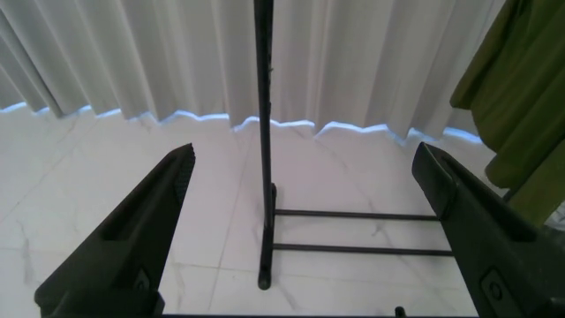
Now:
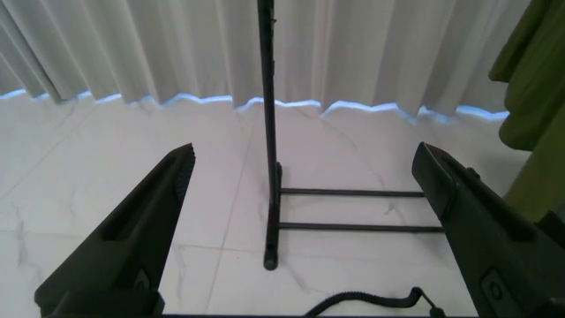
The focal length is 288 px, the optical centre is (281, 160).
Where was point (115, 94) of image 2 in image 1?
[115, 109]
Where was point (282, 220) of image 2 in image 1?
[275, 241]
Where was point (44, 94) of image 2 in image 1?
[45, 108]
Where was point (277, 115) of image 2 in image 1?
[272, 132]
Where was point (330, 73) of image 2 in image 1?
[324, 96]
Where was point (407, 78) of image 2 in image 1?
[397, 101]
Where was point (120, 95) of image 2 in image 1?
[120, 111]
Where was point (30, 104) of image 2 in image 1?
[31, 118]
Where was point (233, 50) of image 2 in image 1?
[231, 72]
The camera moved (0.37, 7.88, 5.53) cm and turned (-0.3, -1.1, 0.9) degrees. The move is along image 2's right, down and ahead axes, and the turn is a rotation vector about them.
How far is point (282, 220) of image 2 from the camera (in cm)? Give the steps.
Match in image 1: (275, 241)
Lens distortion: small
With the camera's turn undone = (275, 241) rotated by (0.3, 1.1, -0.9) degrees = (282, 239)
Shift in y = 239 - 220 = 19 px
Pixels from centre = 239 - 160 = 79 px
Depth = (focal length × move down - pixels from centre × move ahead) / shift = (288 × 7.88 - 79 × 5.53) / 19 = (2269.44 - 436.87) / 19 = 1832.57 / 19 = 96.5 cm
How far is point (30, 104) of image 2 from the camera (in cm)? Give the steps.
Match in image 1: (31, 118)
Lens distortion: small
With the camera's turn undone = (31, 118) rotated by (0.3, 1.1, -0.9) degrees = (40, 121)
Shift in y = 121 - 104 = 17 px
Pixels from centre = 121 - 160 = -39 px
Depth = (focal length × move down - pixels from centre × move ahead) / shift = (288 × 7.88 - (-39) × 5.53) / 17 = (2269.44 - (-215.67)) / 17 = 2485.11 / 17 = 146.2 cm
